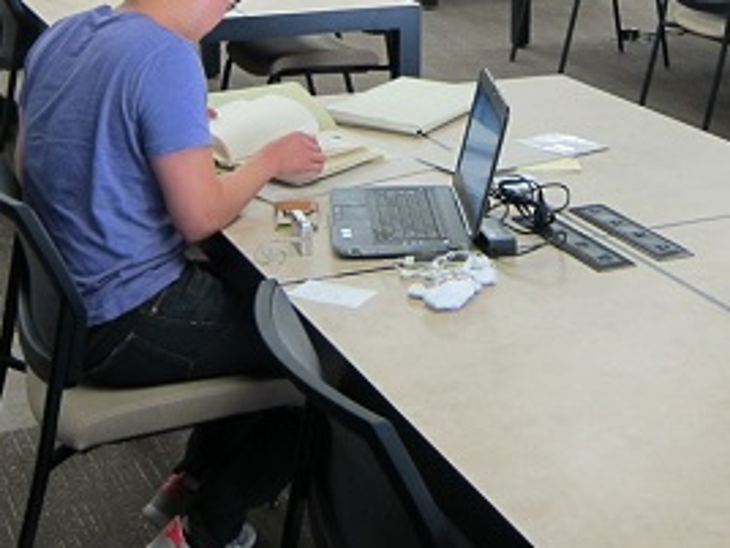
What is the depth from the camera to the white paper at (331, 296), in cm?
231.1
